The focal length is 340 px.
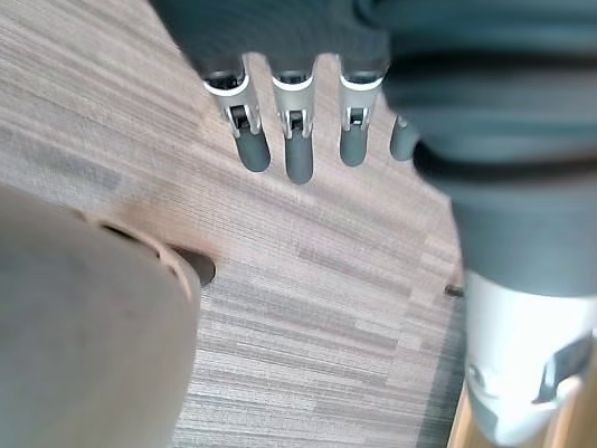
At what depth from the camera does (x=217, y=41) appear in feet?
0.23

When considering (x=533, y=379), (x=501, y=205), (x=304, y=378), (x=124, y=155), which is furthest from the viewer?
(x=304, y=378)

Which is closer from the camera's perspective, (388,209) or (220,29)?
(220,29)

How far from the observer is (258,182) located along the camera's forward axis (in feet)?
1.98

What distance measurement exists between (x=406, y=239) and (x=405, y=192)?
108mm

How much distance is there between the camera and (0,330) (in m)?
0.14

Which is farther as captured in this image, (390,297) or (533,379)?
(390,297)

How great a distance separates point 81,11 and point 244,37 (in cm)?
56.8

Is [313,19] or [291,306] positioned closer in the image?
[313,19]

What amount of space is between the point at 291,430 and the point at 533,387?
63.0 centimetres

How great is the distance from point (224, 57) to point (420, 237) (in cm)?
78.8

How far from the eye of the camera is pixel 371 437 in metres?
0.71

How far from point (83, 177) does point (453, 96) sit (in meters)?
0.54

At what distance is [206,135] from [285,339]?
38.4 centimetres

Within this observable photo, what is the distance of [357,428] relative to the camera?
0.70 m

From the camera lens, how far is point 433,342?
807 mm

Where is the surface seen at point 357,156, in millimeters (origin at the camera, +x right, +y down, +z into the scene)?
(35, -39, 198)

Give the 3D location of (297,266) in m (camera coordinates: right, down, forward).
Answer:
(0.000, 0.080, 0.637)

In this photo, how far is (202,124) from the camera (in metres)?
0.56

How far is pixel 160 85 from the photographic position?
531 millimetres

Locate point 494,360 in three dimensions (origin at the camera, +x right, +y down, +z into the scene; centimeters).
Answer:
(5.7, 4.0, 9.6)

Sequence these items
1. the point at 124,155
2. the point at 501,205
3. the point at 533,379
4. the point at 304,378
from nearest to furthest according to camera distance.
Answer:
the point at 501,205, the point at 533,379, the point at 124,155, the point at 304,378

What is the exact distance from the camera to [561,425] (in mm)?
556
